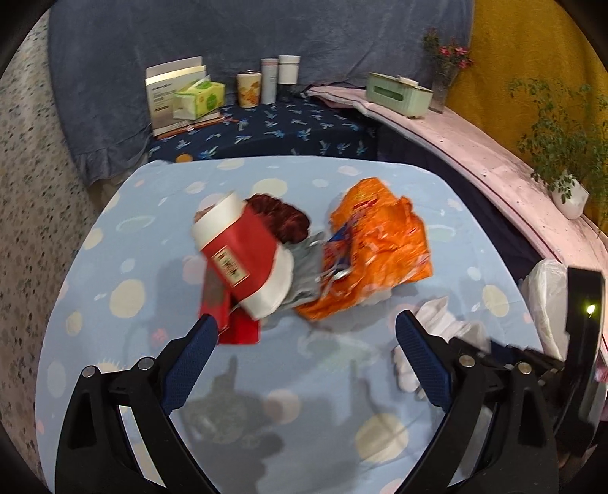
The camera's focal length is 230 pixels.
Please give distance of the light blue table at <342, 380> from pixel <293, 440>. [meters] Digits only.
0.065

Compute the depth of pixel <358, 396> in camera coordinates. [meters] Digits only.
0.160

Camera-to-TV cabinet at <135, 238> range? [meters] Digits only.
Not in view.

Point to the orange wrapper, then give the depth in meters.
<376, 243>, 0.150m

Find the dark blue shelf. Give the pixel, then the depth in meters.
<266, 129>, 0.571m

